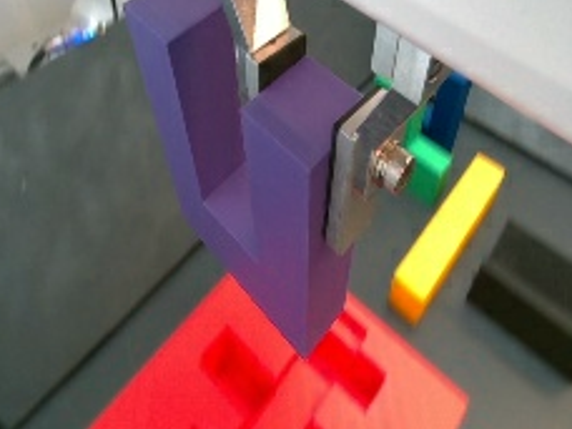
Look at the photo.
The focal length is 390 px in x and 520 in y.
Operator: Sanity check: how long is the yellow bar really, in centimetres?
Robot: 20.3 cm.
